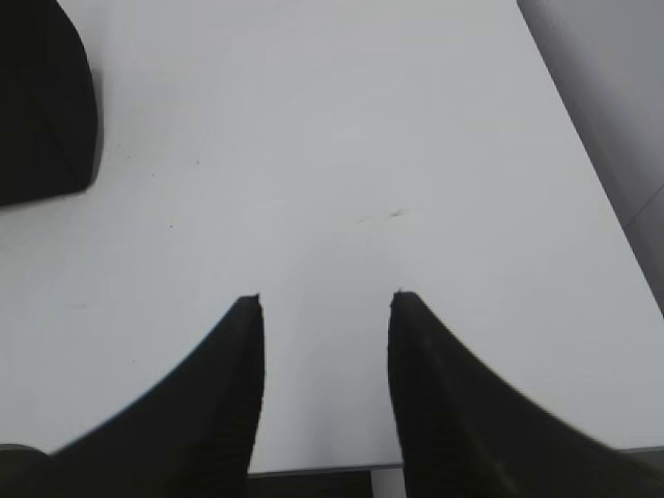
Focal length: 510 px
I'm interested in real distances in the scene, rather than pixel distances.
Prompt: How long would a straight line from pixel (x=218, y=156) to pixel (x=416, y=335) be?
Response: 34.1 cm

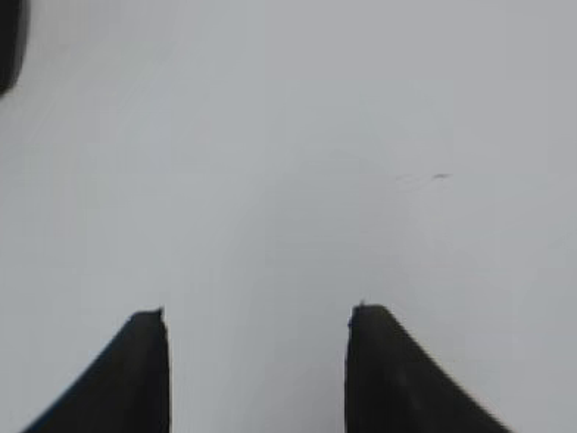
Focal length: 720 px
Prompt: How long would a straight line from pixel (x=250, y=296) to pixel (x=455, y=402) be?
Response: 25.0 cm

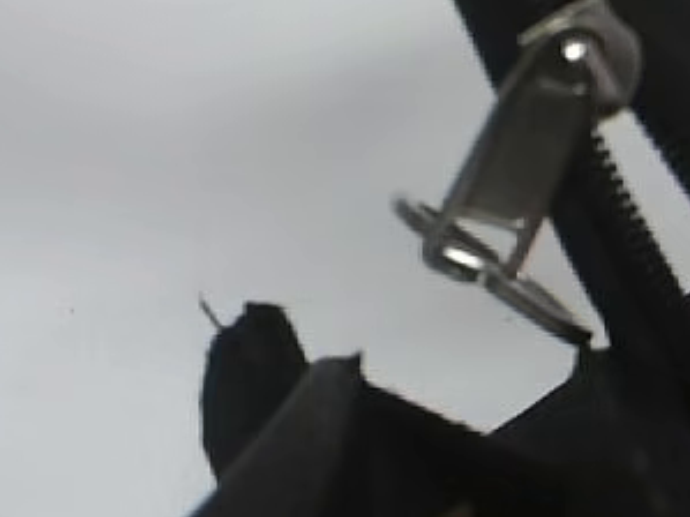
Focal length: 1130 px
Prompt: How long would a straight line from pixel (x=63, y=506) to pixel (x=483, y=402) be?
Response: 12.0 cm

